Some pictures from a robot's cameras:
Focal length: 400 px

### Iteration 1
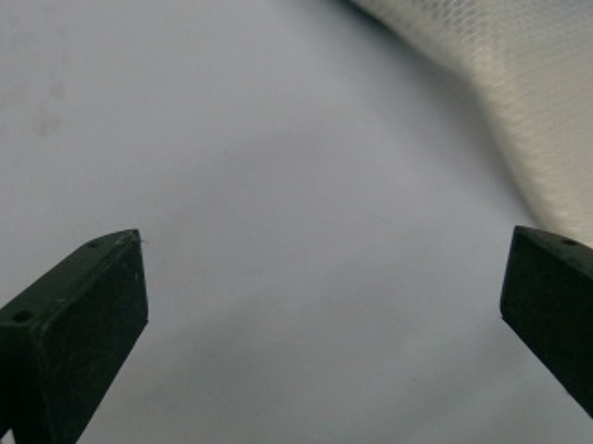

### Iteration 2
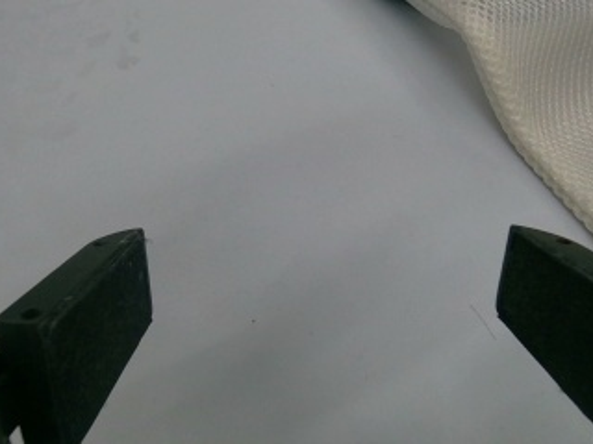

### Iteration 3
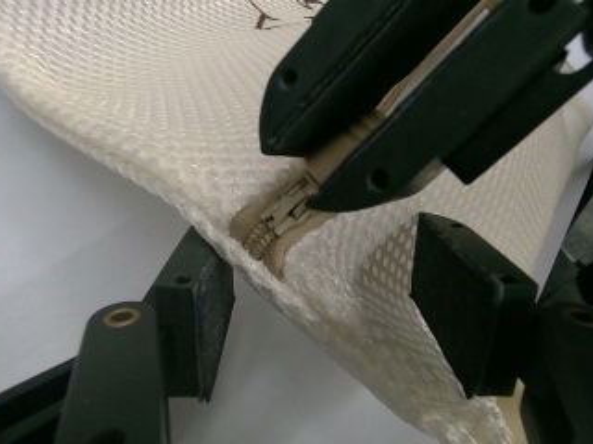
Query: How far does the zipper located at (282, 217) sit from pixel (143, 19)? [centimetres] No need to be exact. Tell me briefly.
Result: About 12 cm apart.
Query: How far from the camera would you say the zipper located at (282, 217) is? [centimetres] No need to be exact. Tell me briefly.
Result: 9 cm from the camera.
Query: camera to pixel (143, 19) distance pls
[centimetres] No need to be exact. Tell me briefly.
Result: Around 16 cm.
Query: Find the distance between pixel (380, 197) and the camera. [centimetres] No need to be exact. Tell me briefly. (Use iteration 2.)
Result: That's 17 cm.
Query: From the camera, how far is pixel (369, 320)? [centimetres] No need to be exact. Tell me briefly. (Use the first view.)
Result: Its depth is about 13 cm.
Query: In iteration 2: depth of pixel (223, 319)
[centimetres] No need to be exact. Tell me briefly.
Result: The depth is 15 cm.
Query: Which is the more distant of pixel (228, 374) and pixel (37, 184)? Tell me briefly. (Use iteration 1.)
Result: The farther one is pixel (37, 184).
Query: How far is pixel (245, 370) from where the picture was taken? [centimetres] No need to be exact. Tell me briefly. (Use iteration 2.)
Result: It's 14 cm away.
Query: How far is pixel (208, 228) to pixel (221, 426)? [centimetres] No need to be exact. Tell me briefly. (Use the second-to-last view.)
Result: About 8 cm, straight-line.
